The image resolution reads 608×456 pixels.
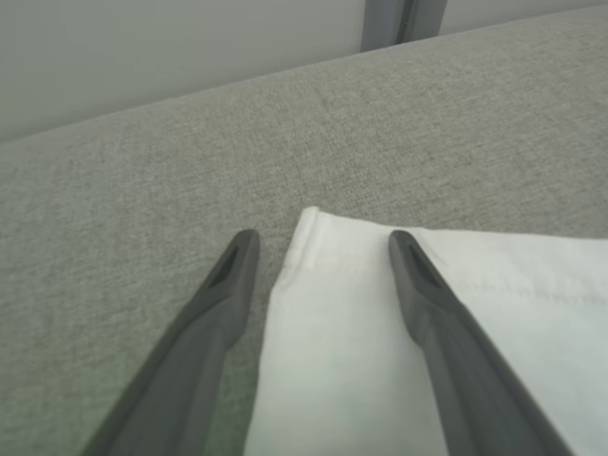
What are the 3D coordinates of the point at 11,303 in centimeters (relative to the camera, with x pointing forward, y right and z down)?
(11.5, -9.2, 2.4)

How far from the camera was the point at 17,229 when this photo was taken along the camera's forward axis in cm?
12.9

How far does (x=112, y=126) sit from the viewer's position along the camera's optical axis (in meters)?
0.150

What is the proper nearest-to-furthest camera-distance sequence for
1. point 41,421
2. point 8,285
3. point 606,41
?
point 41,421 → point 8,285 → point 606,41

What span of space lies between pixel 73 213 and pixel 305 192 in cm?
8.4

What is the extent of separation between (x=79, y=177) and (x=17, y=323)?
56 mm

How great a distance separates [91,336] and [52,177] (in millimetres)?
71

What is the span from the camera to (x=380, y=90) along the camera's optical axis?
0.143 meters

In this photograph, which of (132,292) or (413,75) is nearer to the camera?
(132,292)

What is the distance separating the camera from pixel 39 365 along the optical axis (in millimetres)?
104

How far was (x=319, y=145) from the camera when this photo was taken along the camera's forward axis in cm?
13.2

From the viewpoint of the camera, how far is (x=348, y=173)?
12.4cm

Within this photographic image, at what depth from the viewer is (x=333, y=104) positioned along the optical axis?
0.141m

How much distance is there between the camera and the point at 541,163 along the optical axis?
0.380 feet

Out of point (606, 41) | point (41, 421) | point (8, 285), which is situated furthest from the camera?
point (606, 41)

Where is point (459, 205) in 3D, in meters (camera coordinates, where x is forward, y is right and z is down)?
(0.112, 0.053, -0.008)

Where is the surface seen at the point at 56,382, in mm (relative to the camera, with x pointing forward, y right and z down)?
(101, -69, 43)

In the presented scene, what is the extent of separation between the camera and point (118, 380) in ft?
0.326

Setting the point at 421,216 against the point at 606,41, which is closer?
the point at 421,216

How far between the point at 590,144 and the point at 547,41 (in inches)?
2.52

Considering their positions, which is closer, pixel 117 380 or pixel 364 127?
pixel 117 380

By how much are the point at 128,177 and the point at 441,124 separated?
122 mm
